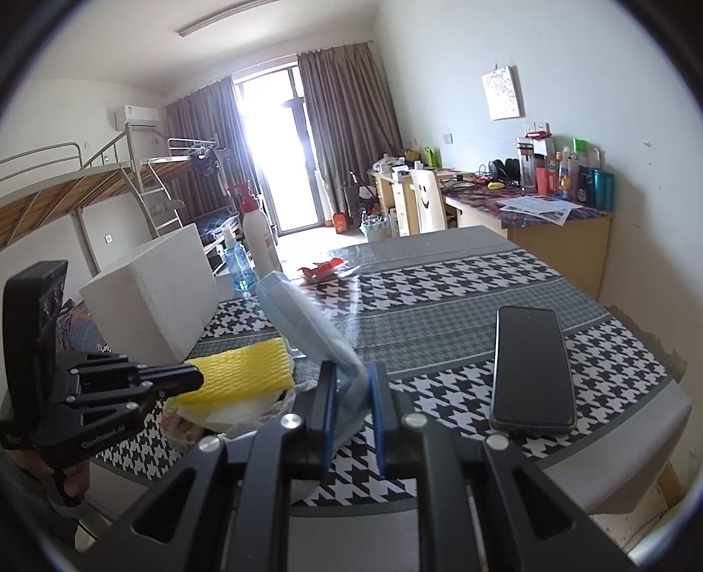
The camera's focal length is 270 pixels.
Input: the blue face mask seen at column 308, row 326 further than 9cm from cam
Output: Yes.
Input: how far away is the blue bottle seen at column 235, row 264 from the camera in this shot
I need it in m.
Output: 0.484m.
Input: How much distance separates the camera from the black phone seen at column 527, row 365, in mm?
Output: 198mm.
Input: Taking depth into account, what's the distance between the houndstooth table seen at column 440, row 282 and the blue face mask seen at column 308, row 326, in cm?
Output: 29.8cm.
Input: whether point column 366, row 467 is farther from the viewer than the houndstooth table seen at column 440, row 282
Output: No.
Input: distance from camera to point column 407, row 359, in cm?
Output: 26.2cm.
